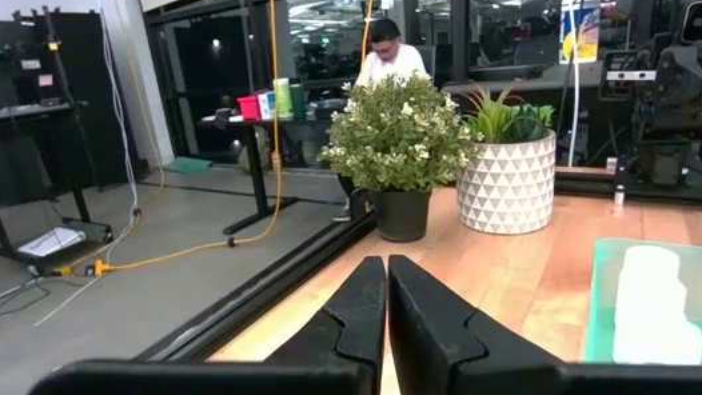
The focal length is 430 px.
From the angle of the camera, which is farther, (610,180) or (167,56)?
(167,56)

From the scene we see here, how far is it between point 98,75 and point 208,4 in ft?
4.259

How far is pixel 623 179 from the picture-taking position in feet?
2.263

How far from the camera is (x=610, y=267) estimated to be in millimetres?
377

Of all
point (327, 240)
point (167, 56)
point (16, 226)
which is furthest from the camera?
point (167, 56)

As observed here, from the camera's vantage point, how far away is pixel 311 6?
398.1cm

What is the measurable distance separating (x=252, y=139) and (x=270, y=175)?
2.575 feet

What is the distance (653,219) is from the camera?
598mm

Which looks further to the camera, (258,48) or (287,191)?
(258,48)

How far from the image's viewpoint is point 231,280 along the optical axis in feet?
8.086

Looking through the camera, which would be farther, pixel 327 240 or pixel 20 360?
pixel 20 360

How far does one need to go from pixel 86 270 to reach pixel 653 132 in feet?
10.086

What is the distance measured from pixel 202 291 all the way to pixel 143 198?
2361mm

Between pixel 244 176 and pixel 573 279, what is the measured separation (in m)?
4.509

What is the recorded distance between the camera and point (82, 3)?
4.161 metres

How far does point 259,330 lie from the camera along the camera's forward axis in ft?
1.410

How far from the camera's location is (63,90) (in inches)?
137.49

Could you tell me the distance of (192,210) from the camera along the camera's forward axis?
3.784 m

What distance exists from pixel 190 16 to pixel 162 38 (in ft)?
1.602

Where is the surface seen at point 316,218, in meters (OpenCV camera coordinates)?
(-0.264, 0.161, 3.328)

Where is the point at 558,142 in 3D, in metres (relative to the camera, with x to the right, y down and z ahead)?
(0.506, -0.135, 1.060)

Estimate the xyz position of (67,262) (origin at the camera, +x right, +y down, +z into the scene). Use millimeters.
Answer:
(-1960, 448, 2918)

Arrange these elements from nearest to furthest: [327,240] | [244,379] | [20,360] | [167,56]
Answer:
[244,379] → [327,240] → [20,360] → [167,56]
